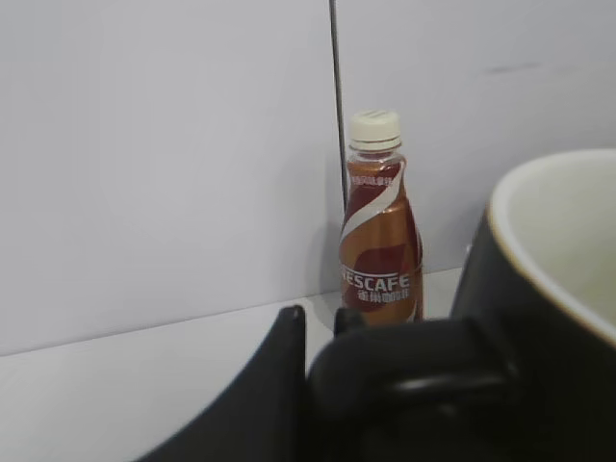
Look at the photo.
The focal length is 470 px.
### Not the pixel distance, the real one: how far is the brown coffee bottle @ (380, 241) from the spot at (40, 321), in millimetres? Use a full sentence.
The brown coffee bottle @ (380, 241) and the spot at (40, 321) sit about 265 millimetres from each other.

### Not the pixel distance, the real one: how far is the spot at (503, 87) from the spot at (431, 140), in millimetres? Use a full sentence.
The spot at (503, 87) and the spot at (431, 140) sit about 68 millimetres from each other.

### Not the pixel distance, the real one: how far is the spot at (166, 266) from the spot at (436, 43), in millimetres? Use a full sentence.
The spot at (166, 266) and the spot at (436, 43) sit about 262 millimetres from each other.

